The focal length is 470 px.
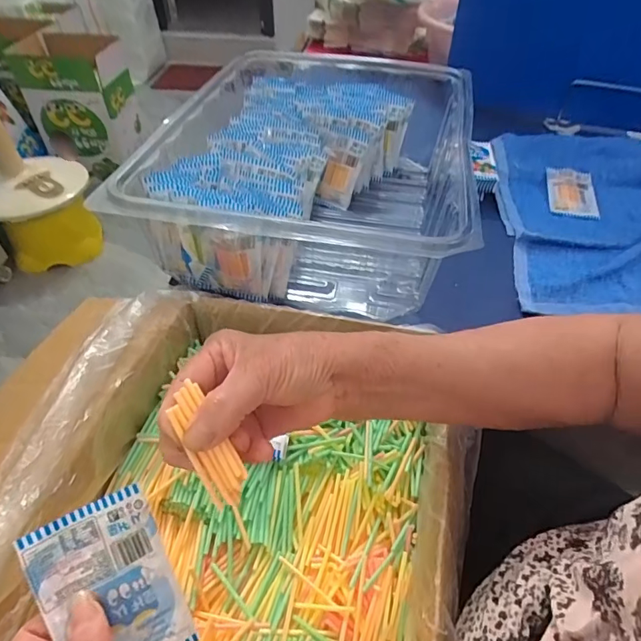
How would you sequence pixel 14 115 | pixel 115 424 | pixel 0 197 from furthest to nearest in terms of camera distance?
1. pixel 14 115
2. pixel 0 197
3. pixel 115 424

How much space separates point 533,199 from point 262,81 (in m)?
0.45

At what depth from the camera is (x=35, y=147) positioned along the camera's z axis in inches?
72.18

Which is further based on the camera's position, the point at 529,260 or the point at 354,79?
the point at 354,79

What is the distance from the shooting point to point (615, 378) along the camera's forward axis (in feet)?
1.01

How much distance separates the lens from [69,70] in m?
1.63

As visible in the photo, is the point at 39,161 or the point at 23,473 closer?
the point at 23,473

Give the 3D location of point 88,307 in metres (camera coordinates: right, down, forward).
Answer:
(-0.249, -0.014, 0.502)

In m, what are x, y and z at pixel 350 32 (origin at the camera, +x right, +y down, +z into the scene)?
(0.073, -0.711, 1.155)

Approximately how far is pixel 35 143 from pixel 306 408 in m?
2.04

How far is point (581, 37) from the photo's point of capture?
2.286 ft

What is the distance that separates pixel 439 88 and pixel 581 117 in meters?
0.31

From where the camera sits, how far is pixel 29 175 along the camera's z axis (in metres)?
1.48

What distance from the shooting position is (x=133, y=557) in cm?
26.7

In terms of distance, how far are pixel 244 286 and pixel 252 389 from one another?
10.46 inches

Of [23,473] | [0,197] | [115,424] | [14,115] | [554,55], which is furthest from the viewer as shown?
[14,115]

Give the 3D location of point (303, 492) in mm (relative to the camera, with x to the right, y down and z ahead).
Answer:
(-15, 152, 415)

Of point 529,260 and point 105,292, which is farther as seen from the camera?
point 105,292

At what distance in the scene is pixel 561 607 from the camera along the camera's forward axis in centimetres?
25.7

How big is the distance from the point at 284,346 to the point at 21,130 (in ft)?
6.86

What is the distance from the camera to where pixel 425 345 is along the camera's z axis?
1.039 ft

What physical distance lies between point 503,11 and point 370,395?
0.70m

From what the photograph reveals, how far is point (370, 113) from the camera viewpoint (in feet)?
2.19
